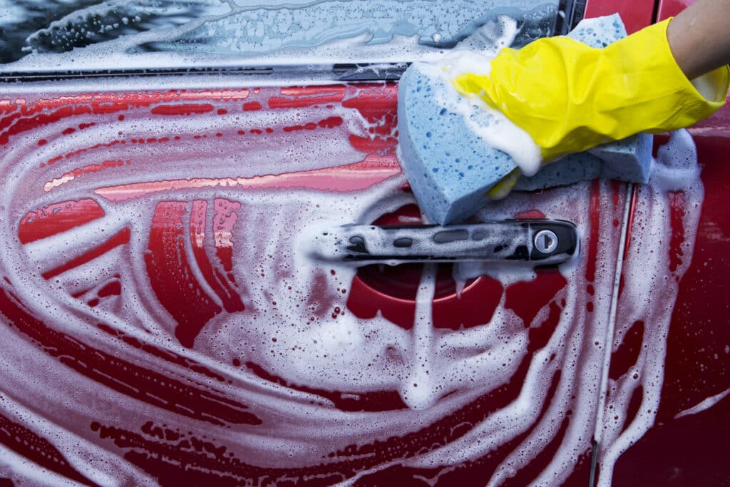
- To grasp the blue sponge at (x=481, y=165), what opening width is needed, in cm?
- Approx. 11.8 cm
- How far would I have to move to get from the car door handle at (x=450, y=243) to the blue sponge at (x=481, y=165) in a straight line, in cm?
- Approx. 6.8 cm
- Report the longest visible dimension of the blue sponge at (x=481, y=165). [cm]
- Approx. 20.6 cm
- how long is the car door handle at (x=450, y=243) actually, not in the image
[cm]
- Approx. 21.7 cm
